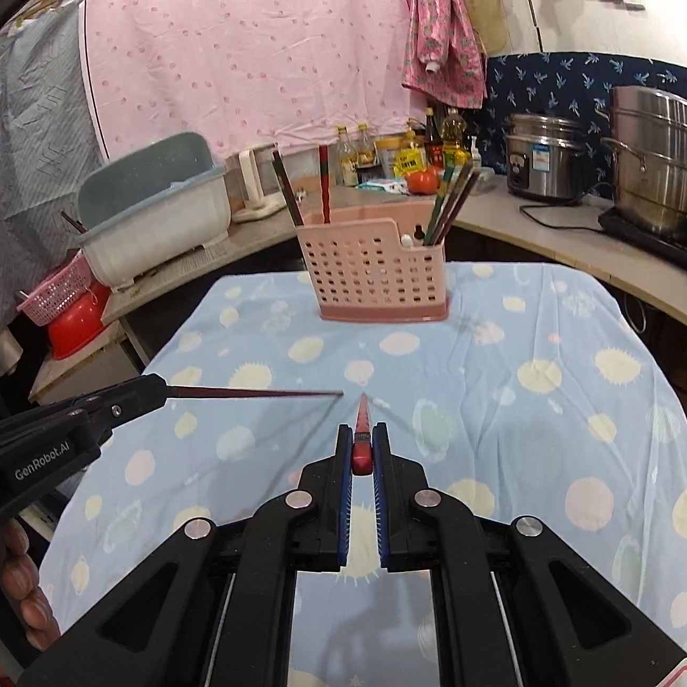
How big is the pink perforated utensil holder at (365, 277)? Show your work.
True size ≈ 16.1 cm
Edges: (367, 206), (376, 322)
Size in the image = sqrt((376 - 367)^2 + (322 - 206)^2) = 116 px
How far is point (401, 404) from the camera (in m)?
0.329
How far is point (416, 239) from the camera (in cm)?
42.0
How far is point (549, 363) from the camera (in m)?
0.327
